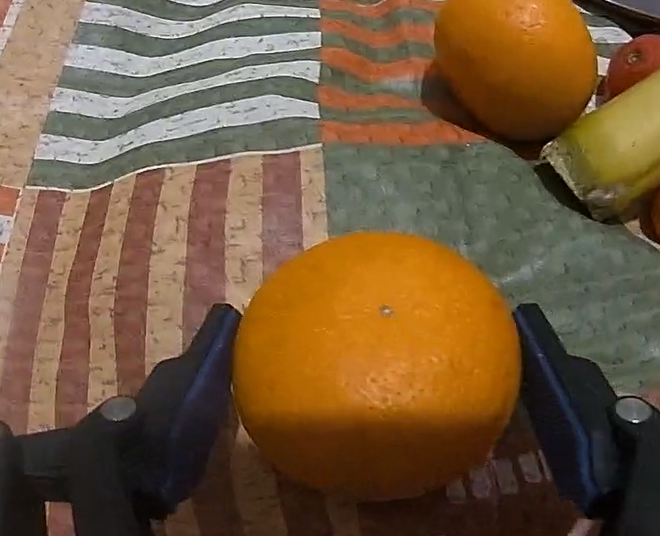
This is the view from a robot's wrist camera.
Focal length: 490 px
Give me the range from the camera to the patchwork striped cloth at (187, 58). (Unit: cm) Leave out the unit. 19.3
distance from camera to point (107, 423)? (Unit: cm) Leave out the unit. 7.5
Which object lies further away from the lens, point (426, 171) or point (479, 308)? point (426, 171)
